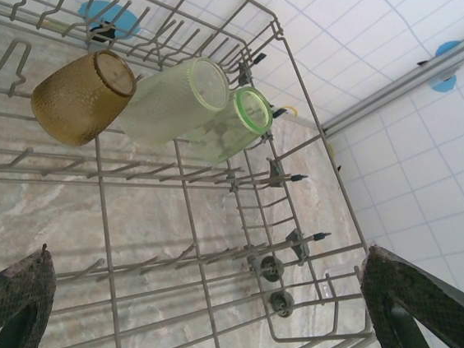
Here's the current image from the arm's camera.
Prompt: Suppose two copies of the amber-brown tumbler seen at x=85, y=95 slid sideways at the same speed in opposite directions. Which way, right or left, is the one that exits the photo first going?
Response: left

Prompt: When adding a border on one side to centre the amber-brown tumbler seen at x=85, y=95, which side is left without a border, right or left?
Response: right

